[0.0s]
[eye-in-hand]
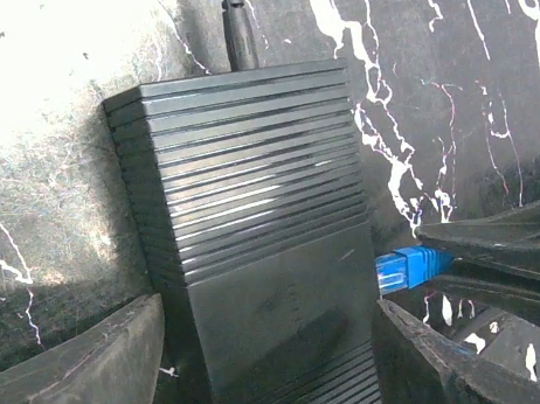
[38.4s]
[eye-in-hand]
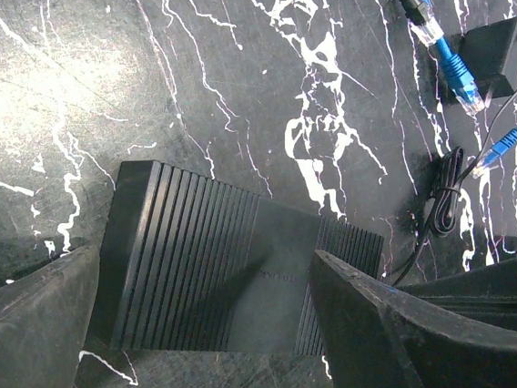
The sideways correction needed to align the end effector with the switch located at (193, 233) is 0.3 cm left.
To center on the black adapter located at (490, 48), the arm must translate right.
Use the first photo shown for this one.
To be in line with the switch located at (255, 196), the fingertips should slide 0.3 cm left.
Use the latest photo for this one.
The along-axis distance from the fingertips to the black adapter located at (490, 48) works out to 18.1 cm.
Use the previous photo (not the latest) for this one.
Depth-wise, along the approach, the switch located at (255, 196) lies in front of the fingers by 1.8 cm.
